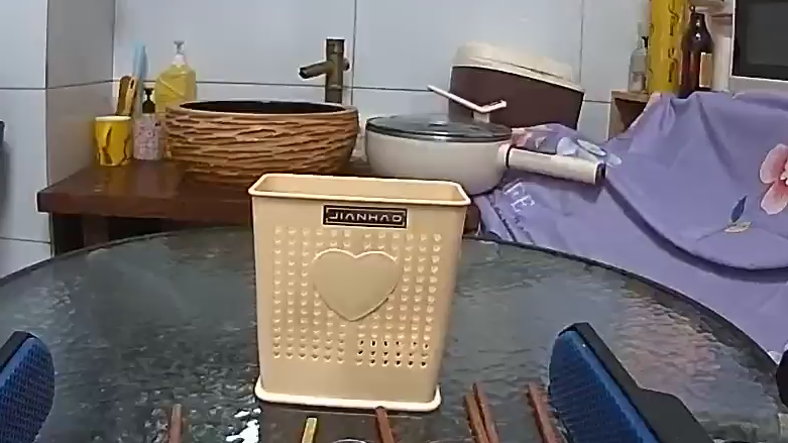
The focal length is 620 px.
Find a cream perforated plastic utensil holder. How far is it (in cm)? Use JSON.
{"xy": [352, 256], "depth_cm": 39.8}
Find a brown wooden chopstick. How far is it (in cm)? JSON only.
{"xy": [173, 438], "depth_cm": 36.5}
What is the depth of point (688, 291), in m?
0.81
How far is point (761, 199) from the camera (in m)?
0.82
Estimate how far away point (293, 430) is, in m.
0.39
